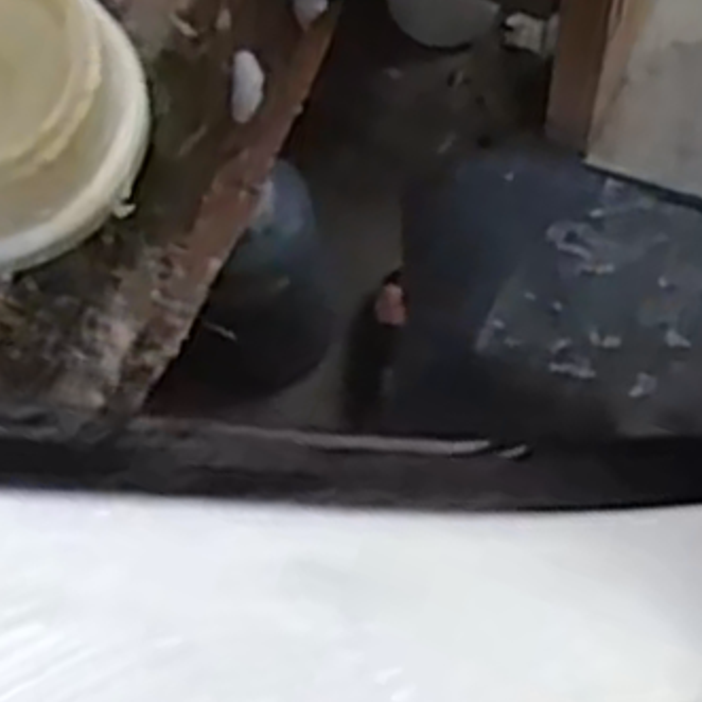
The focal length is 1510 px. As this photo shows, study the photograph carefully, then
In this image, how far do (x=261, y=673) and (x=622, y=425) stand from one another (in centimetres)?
41.8

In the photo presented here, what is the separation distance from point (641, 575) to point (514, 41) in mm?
1067

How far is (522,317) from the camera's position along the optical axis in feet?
1.902

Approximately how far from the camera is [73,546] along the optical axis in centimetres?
10.7

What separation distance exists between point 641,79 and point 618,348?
66.2 centimetres

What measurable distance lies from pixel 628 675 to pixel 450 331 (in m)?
0.508

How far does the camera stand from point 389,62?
46.25 inches

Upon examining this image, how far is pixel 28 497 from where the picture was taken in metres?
0.109

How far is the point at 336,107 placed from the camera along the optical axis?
1.176 metres

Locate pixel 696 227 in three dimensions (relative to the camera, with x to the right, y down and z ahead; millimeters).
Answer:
(132, -47, 568)

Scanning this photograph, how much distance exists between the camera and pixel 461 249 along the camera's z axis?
0.643m

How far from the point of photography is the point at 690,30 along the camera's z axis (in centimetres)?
117.1

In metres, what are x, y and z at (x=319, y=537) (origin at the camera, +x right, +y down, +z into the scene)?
(-0.002, 0.014, 0.114)

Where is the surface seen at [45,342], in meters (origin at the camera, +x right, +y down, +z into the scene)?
(-0.083, -0.003, 0.425)

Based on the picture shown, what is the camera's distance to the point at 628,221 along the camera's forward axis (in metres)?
0.579

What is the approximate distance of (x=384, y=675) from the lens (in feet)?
0.356
